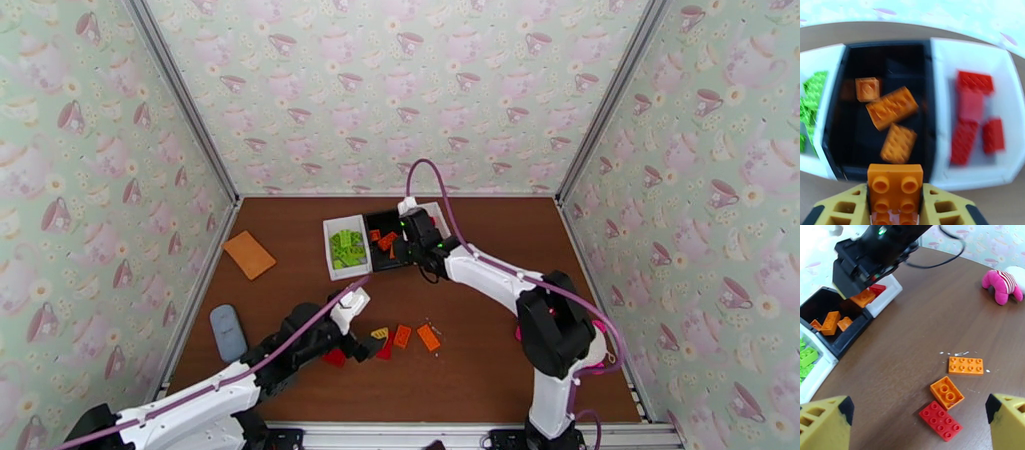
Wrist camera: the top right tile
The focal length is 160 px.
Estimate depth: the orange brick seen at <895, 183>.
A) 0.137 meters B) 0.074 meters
B)
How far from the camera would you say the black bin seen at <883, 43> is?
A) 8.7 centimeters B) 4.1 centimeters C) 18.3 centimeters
C)
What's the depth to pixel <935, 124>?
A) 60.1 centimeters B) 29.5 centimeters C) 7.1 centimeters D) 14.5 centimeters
D)
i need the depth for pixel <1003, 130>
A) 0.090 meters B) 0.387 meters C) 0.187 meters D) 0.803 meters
C)
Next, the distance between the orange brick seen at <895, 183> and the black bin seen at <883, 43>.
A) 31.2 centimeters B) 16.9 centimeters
B)
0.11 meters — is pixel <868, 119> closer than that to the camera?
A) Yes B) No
B)
